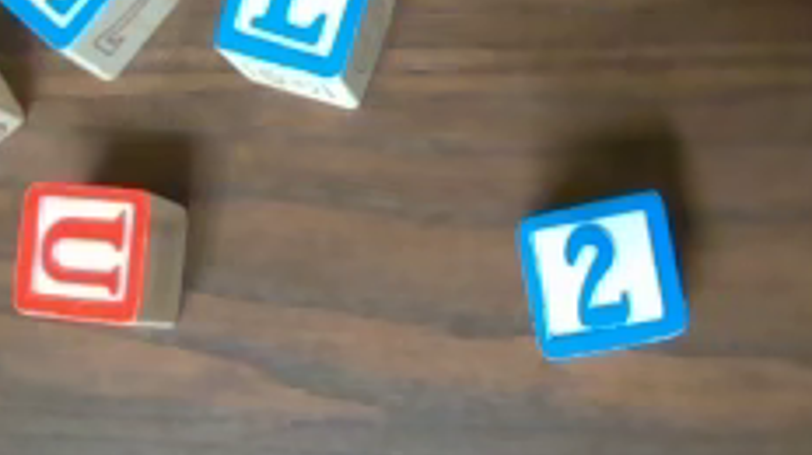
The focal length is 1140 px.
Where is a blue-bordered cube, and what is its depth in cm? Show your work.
Location: (596, 246)
Opposite edges: (586, 204), (617, 348)
Size in pixels = sqrt((617 - 586)^2 + (348 - 204)^2) = 147 px
Actual size ≈ 3.0 cm
Distance = focal length * actual size / size in pixels = 1140 * 3.0 / 147 = 23.3 cm
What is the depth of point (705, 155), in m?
0.256
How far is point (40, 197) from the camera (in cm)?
25.8
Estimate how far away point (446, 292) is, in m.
0.268
